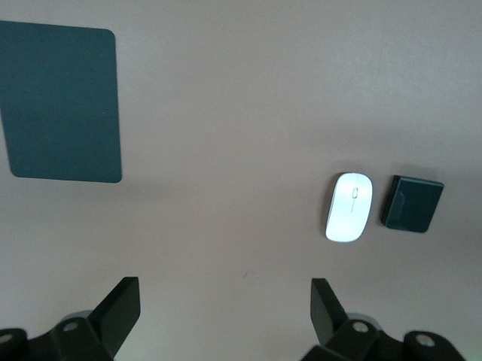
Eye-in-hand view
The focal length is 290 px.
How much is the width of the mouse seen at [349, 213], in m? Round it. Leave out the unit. 0.06
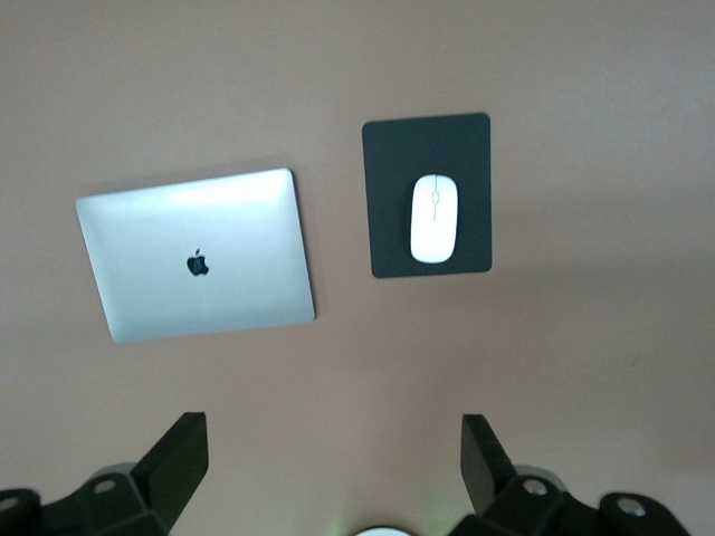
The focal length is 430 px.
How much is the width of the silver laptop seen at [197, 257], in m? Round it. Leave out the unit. 0.21
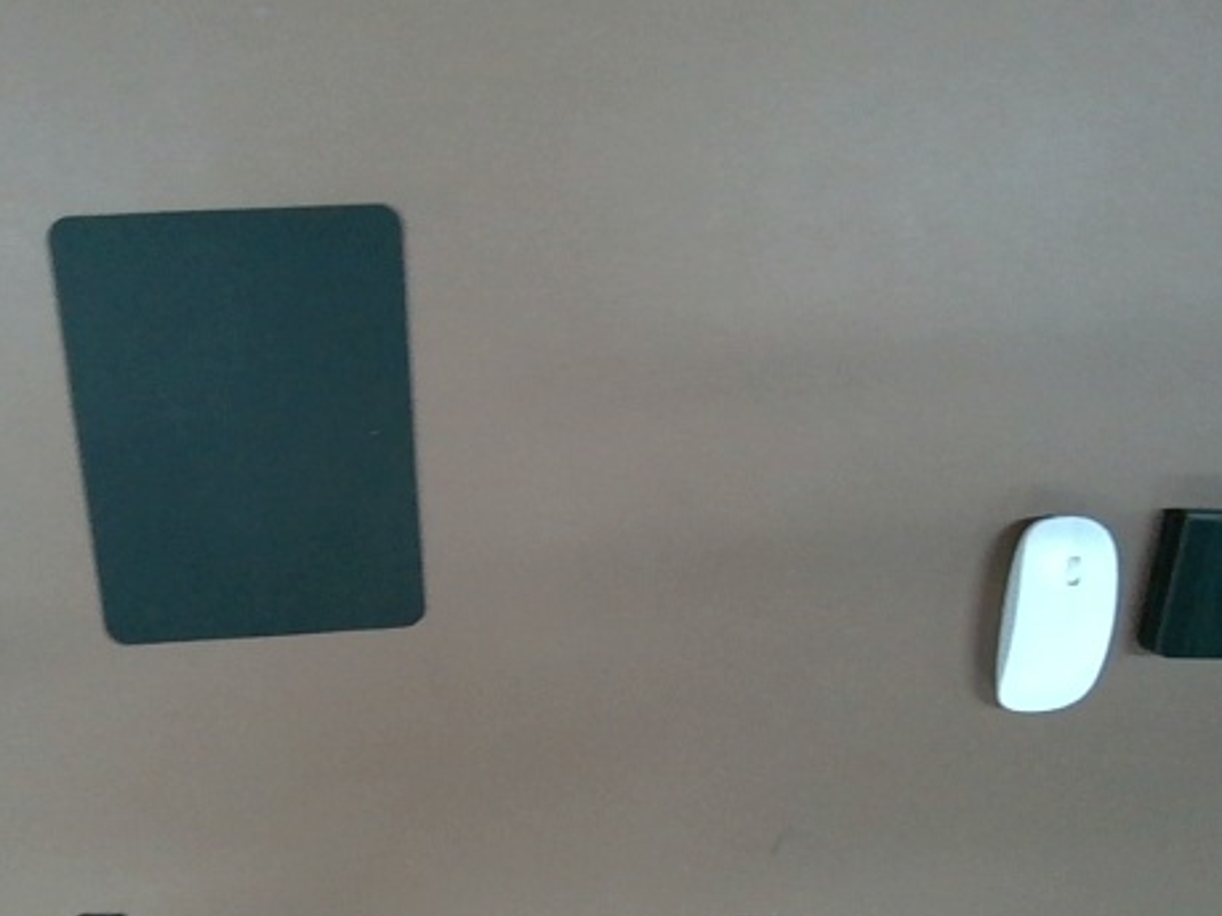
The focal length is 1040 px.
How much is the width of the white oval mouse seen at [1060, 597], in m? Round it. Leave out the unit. 0.06
